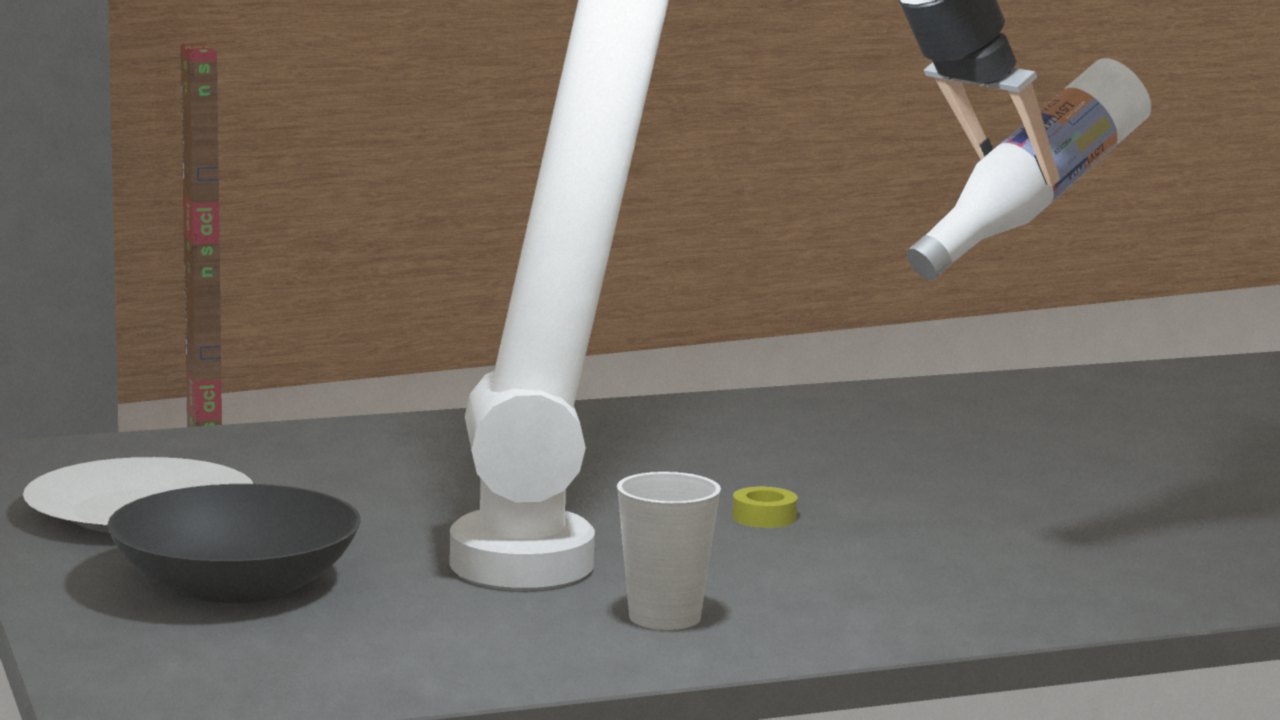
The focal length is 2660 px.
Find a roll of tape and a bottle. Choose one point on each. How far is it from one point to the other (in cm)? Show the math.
Roll of tape: pixel (764, 507), depth ~ 219.0 cm
Bottle: pixel (1017, 172), depth ~ 201.3 cm
Difference in the image plane ~ 32.1 cm
Depth difference = 219.0 - 201.3 = 17.7 cm
Total distance = sqrt(difference in the image plane**2 + depth difference**2) = sqrt(32.1**2 + 17.7**2) = 36.7 cm
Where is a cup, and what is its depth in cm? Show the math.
Position in the image: (667, 546)
Opposite edges: (668, 472), (668, 629)
Size in pixels = 629 - 472 = 157 px
Physical size ~ 12.0 cm
Distance = focal length * physical size / size in pixels = 2660 * 12.0 / 157 = 203.3 cm
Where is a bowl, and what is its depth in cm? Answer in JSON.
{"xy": [234, 536], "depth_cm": 208.6}
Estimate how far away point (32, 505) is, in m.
2.14
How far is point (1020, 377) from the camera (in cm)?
269.2
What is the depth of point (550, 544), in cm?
202.8
